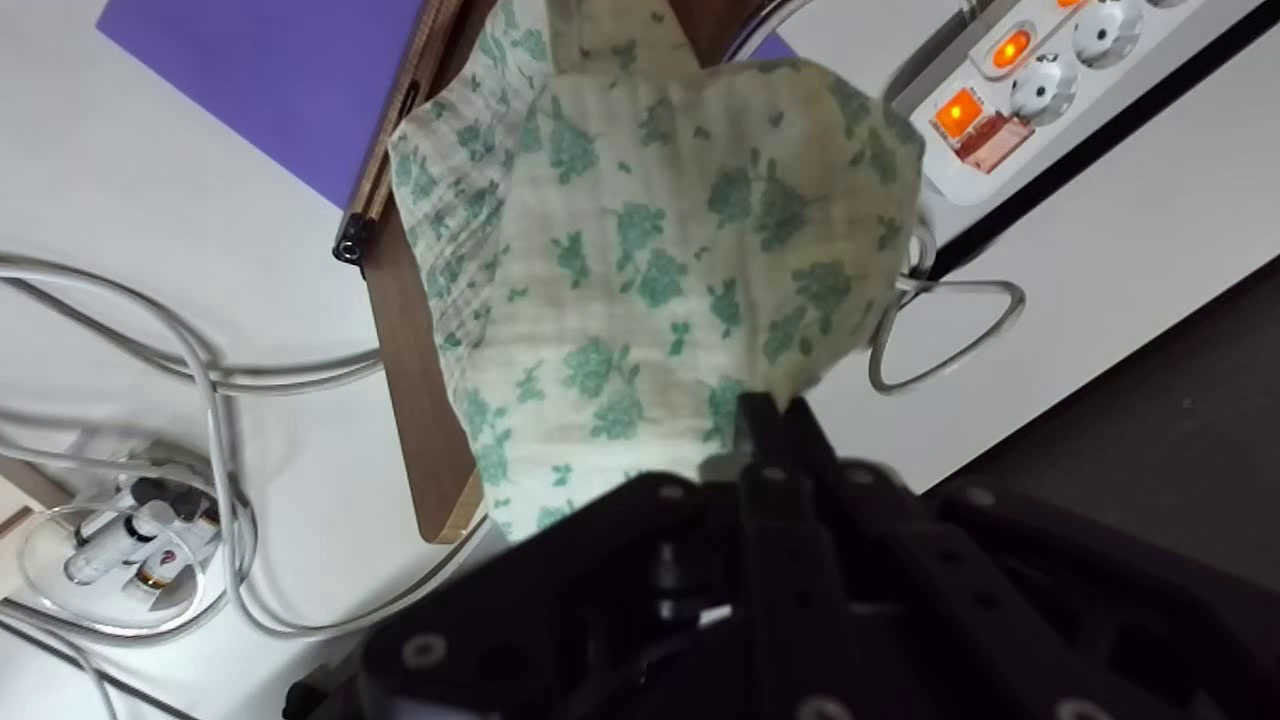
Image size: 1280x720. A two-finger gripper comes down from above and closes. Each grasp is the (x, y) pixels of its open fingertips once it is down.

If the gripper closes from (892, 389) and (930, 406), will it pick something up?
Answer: No

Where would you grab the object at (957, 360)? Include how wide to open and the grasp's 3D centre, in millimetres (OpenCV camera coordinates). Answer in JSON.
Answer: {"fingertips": [[935, 339], [969, 367]], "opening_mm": 42, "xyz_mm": [240, -8, 570]}

